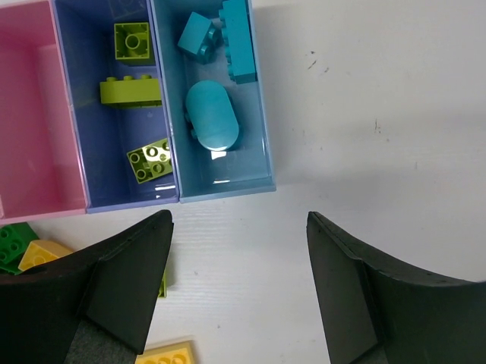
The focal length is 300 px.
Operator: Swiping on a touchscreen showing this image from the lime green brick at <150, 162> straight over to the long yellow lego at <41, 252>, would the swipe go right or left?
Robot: Left.
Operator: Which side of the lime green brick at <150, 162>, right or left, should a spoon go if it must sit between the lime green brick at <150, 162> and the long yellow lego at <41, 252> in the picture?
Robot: Left.
